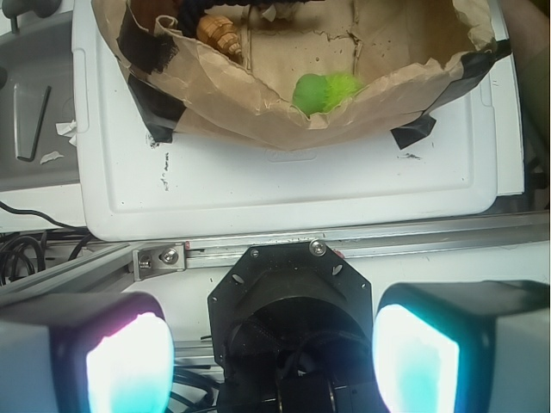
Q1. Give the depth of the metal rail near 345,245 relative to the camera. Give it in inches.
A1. approx. 11.3 inches

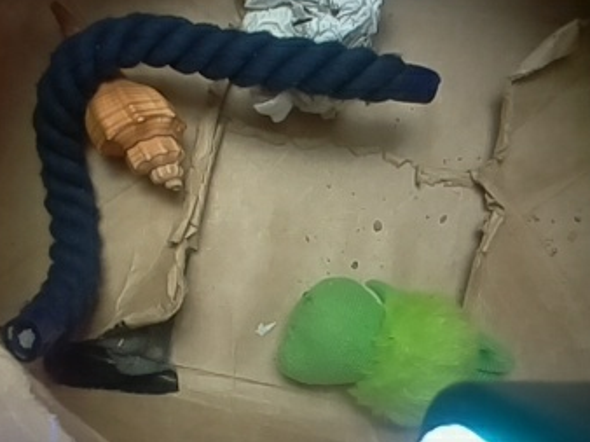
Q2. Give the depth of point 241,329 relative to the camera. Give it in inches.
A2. approx. 8.0 inches

